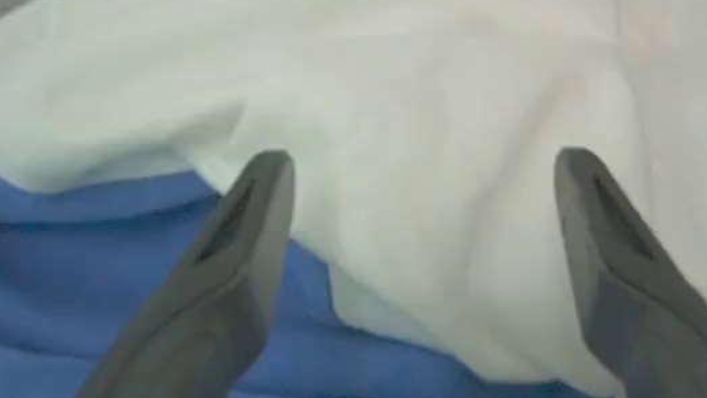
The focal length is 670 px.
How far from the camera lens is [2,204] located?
0.155 metres

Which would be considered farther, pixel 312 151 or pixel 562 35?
pixel 562 35

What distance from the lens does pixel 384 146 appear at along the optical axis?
12.5 cm

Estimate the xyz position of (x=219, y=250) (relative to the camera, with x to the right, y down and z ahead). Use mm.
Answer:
(-17, 6, 90)

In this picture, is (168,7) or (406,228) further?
(168,7)

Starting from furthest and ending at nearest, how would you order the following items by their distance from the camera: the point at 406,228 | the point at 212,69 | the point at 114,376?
1. the point at 212,69
2. the point at 406,228
3. the point at 114,376

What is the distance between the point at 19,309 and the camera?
15.6 cm

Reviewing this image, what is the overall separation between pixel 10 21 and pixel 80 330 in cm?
7.0

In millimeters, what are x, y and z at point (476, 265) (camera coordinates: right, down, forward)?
(22, 12, 122)

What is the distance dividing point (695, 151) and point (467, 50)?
74mm

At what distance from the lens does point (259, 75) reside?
0.445ft

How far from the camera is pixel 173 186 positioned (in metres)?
0.154

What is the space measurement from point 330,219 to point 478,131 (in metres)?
0.034

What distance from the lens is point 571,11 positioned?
16.4 centimetres

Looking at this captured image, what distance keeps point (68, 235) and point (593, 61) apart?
12.9cm

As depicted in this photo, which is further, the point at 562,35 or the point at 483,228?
the point at 562,35

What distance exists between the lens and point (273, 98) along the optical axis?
0.436 ft

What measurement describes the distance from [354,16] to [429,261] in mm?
65

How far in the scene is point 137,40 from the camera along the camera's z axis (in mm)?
146

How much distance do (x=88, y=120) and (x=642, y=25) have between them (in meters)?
0.154

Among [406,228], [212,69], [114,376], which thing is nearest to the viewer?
[114,376]

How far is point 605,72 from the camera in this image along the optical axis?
149 mm

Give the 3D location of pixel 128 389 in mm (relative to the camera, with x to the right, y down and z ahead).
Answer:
(-22, 18, 72)
